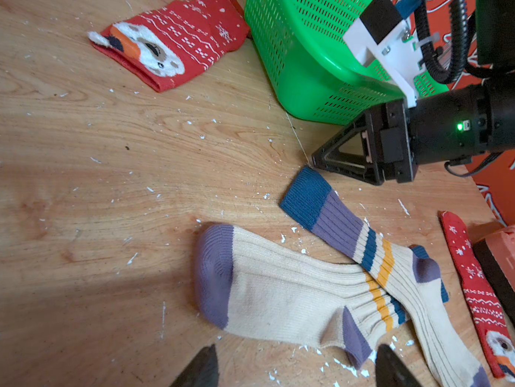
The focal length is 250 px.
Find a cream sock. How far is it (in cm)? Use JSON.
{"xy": [272, 294], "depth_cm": 19.9}
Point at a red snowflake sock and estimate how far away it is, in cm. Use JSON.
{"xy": [486, 310], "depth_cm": 36.2}
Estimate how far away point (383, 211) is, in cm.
35.2
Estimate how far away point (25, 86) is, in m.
0.178
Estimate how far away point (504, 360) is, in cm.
32.1
